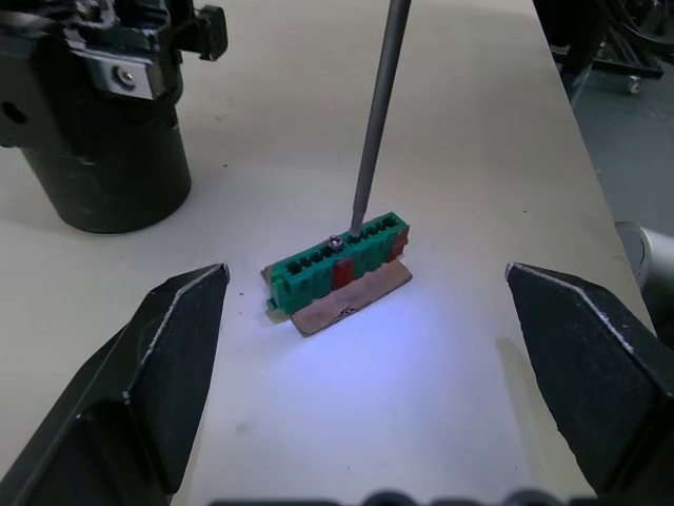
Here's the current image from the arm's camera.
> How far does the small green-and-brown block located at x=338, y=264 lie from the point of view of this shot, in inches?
4.9 inches
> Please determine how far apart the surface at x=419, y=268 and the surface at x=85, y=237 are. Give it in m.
0.117 meters
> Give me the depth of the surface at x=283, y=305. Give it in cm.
12.1 centimeters
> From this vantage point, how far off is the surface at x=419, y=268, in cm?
14.7 centimeters
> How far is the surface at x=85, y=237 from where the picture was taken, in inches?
5.7 inches
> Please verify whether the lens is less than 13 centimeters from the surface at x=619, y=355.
yes
